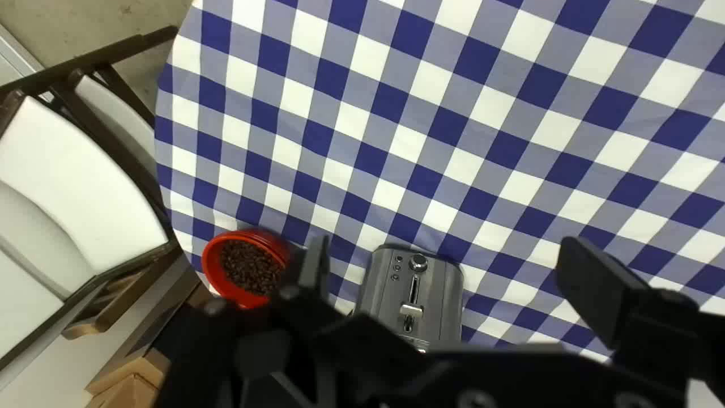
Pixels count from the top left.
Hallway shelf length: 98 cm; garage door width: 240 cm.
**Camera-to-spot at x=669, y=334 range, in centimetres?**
9.3 centimeters.

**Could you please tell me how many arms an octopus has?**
Eight arms

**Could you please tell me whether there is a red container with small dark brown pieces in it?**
Yes, there is.

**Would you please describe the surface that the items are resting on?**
They are on a table covered with a blue and white checkered cloth.

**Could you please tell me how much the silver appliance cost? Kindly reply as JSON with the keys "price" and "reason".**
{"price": null, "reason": "The photo can't show what the silver appliance cost."}

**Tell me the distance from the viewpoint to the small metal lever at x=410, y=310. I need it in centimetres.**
52.3 centimeters.

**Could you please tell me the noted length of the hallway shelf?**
98 cm

